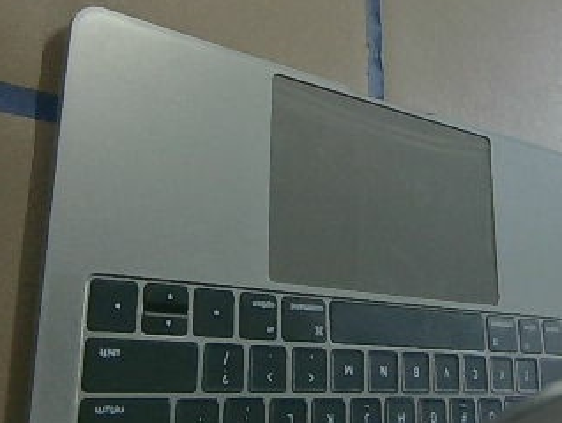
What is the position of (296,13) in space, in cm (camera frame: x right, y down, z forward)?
(0.6, -8.7, 35.7)

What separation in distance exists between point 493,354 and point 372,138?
117 millimetres

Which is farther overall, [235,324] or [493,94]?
[493,94]

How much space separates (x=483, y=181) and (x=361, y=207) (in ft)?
0.28

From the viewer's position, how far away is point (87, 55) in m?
0.29

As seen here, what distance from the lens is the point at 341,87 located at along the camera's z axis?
1.170ft

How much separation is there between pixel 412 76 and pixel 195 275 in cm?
16.3

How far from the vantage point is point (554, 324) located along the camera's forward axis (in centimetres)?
41.5

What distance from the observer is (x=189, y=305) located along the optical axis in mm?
295

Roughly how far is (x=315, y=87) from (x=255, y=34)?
34mm

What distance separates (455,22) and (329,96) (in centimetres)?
11.4

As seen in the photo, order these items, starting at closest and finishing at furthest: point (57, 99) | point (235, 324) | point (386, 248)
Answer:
point (57, 99), point (235, 324), point (386, 248)

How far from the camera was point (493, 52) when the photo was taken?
440 millimetres

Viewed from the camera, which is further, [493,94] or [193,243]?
[493,94]

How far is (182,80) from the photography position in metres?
0.31

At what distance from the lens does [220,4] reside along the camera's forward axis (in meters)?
0.33

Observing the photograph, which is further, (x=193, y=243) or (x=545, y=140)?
(x=545, y=140)

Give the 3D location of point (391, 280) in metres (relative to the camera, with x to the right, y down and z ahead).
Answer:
(0.048, 0.030, 0.353)

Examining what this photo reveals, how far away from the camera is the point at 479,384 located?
0.37 meters

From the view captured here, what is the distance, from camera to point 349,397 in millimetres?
329

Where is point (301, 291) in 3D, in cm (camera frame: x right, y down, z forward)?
(0.8, 3.1, 32.3)

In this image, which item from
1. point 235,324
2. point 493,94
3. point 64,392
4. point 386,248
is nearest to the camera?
point 64,392

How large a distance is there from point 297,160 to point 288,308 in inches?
2.37
